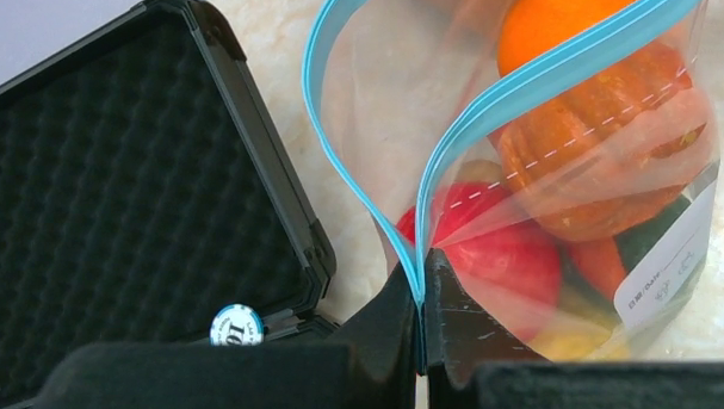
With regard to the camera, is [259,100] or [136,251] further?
[136,251]

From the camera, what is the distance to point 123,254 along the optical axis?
39.5cm

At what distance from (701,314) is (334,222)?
26.7 cm

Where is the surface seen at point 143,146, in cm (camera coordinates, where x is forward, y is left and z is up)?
(36.7, 14.6, 4.0)

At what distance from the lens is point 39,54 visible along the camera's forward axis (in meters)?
0.57

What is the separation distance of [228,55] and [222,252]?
0.434 feet

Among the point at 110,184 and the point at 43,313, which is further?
the point at 43,313

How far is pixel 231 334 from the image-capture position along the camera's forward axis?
13.82 inches

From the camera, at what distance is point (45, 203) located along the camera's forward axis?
1.320 ft

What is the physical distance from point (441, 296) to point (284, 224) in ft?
0.75

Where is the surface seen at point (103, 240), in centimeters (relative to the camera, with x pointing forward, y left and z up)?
(39.7, 18.5, -2.6)

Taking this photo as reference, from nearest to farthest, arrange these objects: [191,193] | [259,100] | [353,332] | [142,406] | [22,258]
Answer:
[142,406] < [353,332] < [259,100] < [191,193] < [22,258]

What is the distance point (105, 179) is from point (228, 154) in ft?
0.32

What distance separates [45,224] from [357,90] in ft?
0.86

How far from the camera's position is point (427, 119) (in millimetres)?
417

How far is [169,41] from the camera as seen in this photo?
13.05 inches

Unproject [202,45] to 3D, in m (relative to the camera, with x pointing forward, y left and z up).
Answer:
(0.309, 0.092, 0.092)

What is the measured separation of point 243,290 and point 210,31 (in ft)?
0.56

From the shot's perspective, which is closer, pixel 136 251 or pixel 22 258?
pixel 136 251

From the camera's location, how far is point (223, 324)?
1.163ft

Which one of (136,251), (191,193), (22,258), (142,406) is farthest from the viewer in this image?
(22,258)

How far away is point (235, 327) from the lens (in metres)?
0.35

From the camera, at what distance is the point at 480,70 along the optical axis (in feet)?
1.35
